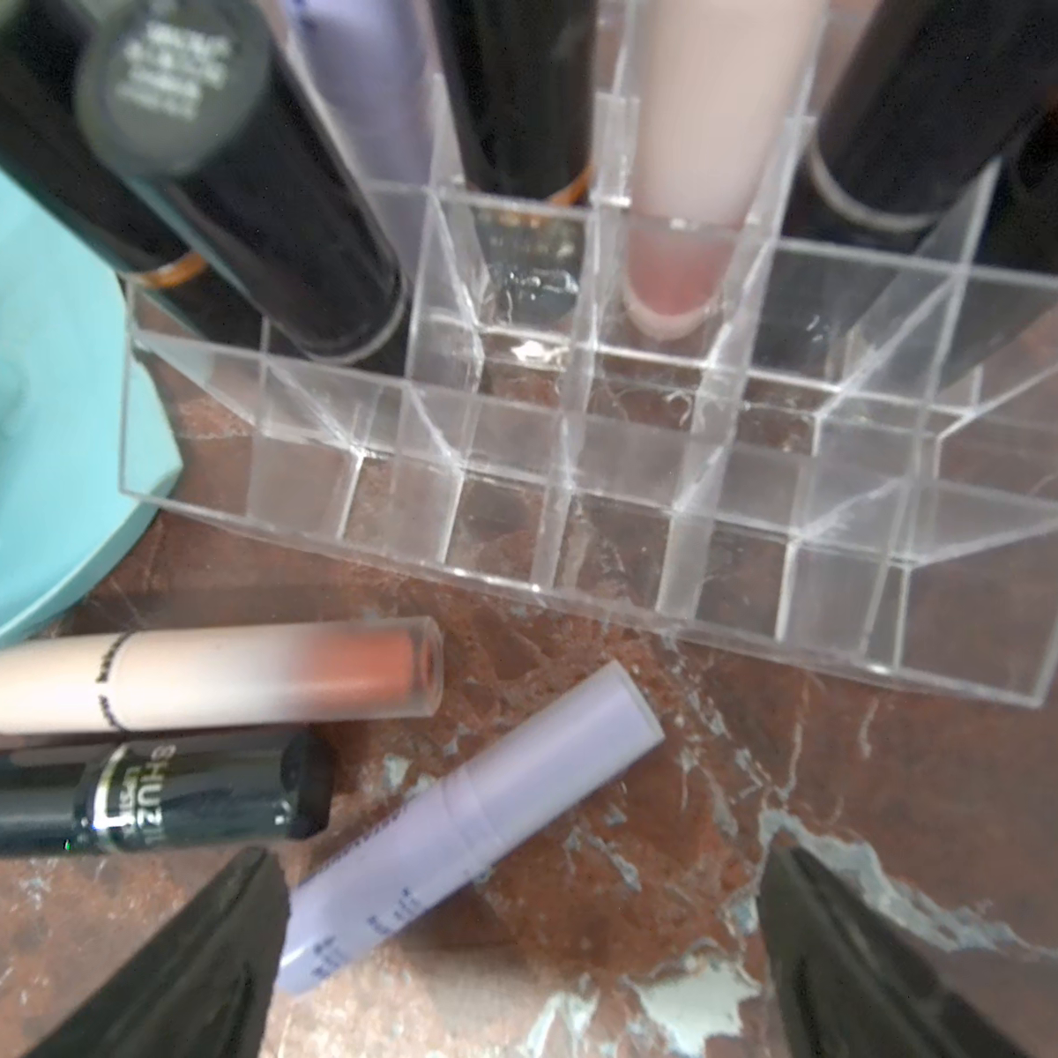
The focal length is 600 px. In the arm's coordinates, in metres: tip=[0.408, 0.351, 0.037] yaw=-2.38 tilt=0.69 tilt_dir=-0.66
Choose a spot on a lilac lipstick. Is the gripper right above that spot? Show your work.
Lilac lipstick: pixel (472, 816)
Going straight down, the gripper lands at: (533, 846)
Gap right in the picture: about -0.010 m
Gap up in the picture: about 0.005 m
Picture right, in the arm's axes = (cos(yaw), sin(yaw)) = (cos(-2.38), sin(-2.38)) = (-0.724, -0.690)
Picture up, in the arm's axes = (-sin(yaw), cos(yaw)) = (0.690, -0.724)
Move = gap right * picture right + gap up * picture up = -0.010 * (-0.724, -0.690) + 0.005 * (0.690, -0.724) = (0.011, 0.003) m
New position = tip + move = (0.408, 0.351) + (0.011, 0.003) = (0.419, 0.354) m
Distance to move = sqrt(0.011^2 + 0.003^2) = 0.011 m
Lined up (within 0.02 m)? 0.011 < 0.02, so yes
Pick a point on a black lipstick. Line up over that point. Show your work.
Black lipstick: pixel (123, 800)
Going straight down, the gripper lands at: (533, 846)
Gap right in the picture: about -0.075 m
Gap up in the picture: about 0.007 m
Picture right, in the arm's axes = (cos(yaw), sin(yaw)) = (cos(-2.38), sin(-2.38)) = (-0.724, -0.690)
Picture up, in the arm's axes = (-sin(yaw), cos(yaw)) = (0.690, -0.724)
Move = gap right * picture right + gap up * picture up = -0.075 * (-0.724, -0.690) + 0.007 * (0.690, -0.724) = (0.059, 0.047) m
New position = tip + move = (0.408, 0.351) + (0.059, 0.047) = (0.467, 0.398) m
Distance to move = sqrt(0.059^2 + 0.047^2) = 0.075 m
Already lined up (within 0.02 m)? 0.075 >= 0.02, so no
